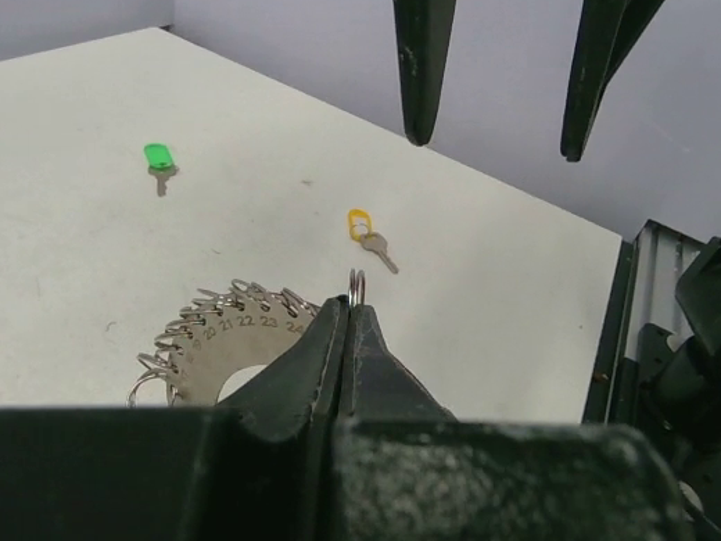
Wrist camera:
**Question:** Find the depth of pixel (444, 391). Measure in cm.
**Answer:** I'd say 39.7 cm.

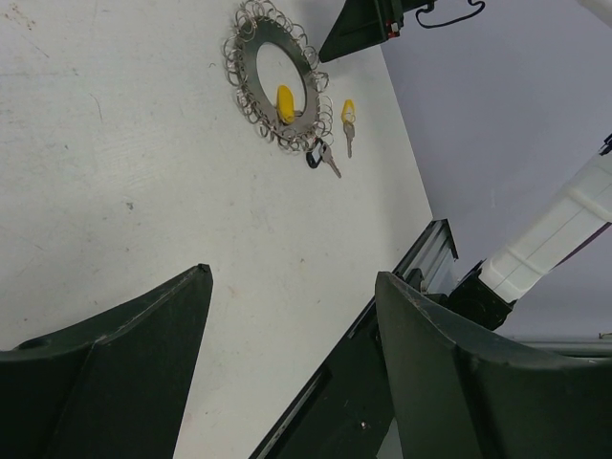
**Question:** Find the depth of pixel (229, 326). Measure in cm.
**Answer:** I'd say 31.1 cm.

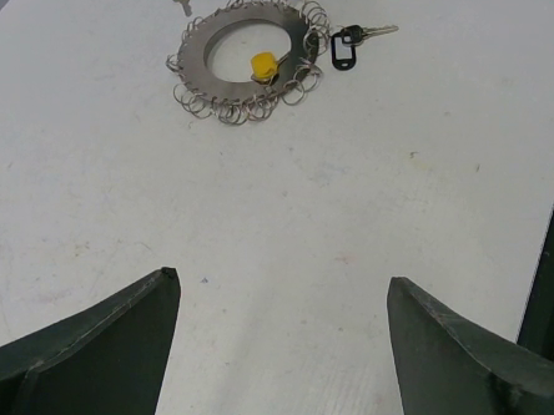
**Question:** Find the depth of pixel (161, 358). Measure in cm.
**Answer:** I'd say 13.5 cm.

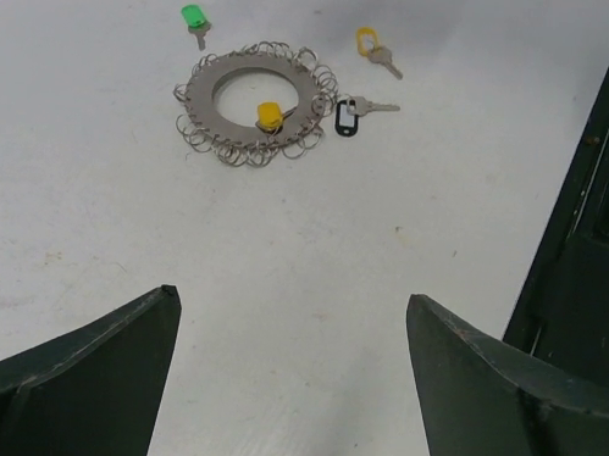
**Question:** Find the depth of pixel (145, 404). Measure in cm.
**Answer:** I'd say 12.1 cm.

